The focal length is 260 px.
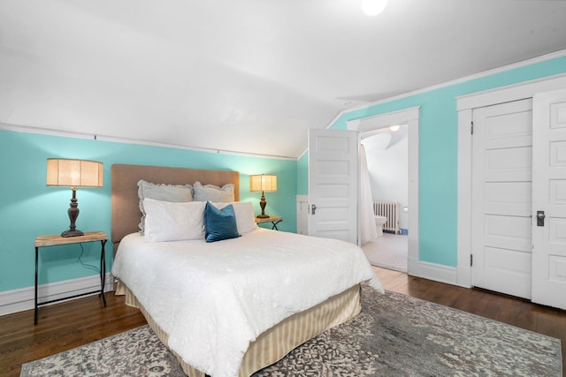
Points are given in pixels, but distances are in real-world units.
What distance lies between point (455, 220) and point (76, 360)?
373cm

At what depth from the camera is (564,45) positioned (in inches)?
93.7

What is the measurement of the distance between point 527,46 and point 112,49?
3680mm

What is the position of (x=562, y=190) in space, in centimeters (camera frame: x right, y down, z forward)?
(260, 2, 243)

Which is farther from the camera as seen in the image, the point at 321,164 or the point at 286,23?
the point at 321,164

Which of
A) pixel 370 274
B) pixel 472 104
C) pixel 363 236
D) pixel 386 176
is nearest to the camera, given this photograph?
pixel 370 274

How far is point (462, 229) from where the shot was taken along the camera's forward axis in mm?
3039

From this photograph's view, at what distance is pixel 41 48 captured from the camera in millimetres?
2016

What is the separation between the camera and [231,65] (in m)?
2.62

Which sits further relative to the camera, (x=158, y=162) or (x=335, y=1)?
(x=158, y=162)

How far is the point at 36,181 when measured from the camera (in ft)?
8.32

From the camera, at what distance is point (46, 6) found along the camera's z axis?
1.73 meters

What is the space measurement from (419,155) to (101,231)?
151 inches

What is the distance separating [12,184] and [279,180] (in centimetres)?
338

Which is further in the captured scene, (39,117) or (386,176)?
(386,176)

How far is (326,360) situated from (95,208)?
273 cm

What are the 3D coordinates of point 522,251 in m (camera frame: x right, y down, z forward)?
(2.47, 0.65, 2.70)

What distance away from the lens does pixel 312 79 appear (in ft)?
10.1

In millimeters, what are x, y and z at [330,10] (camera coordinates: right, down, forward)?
(353, -1333, 1948)

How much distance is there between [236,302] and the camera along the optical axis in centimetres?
138

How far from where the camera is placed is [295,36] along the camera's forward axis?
2.24m

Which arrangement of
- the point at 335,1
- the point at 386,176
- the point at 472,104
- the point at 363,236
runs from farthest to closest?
the point at 386,176, the point at 363,236, the point at 472,104, the point at 335,1

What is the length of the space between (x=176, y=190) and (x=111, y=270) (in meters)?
1.05
